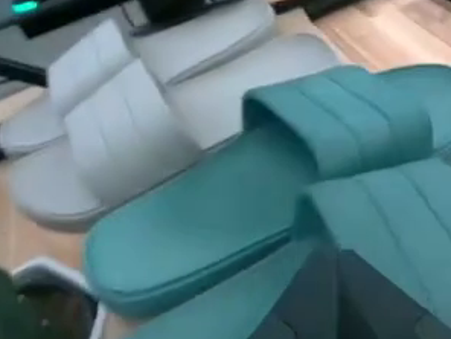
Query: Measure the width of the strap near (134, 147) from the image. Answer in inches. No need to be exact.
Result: 3 in.
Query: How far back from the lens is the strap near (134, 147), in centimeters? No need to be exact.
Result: 32 cm.
